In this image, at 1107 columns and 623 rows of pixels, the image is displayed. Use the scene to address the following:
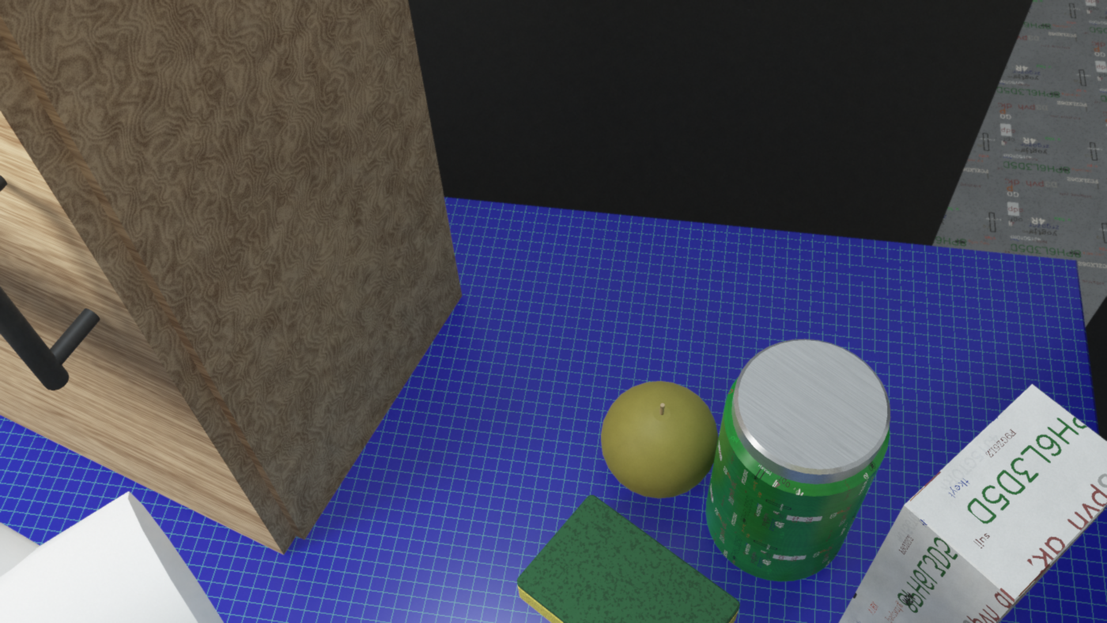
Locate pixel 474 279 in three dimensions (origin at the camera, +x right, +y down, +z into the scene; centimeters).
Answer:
(-5.7, -2.3, 79.7)

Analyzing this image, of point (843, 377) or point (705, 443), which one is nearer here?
point (843, 377)

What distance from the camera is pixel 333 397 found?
0.654m

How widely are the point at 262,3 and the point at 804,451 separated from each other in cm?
32.8

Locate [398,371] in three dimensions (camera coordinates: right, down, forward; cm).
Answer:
(-10.3, 4.0, 73.1)

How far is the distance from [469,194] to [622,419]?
0.754 metres

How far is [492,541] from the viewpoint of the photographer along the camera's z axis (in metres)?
0.685

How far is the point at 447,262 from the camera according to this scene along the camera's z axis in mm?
741

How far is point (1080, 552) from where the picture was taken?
26.28 inches

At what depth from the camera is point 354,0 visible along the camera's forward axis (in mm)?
521

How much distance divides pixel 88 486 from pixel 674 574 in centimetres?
38.1

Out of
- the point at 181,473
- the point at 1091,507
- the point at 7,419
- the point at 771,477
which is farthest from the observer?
the point at 7,419

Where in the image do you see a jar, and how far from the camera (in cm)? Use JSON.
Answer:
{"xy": [795, 458], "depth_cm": 54.7}

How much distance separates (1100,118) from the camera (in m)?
2.103

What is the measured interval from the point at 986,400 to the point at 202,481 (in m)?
0.497

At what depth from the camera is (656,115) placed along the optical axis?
1205mm

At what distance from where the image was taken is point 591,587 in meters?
0.639

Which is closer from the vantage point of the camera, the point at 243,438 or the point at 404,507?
the point at 243,438
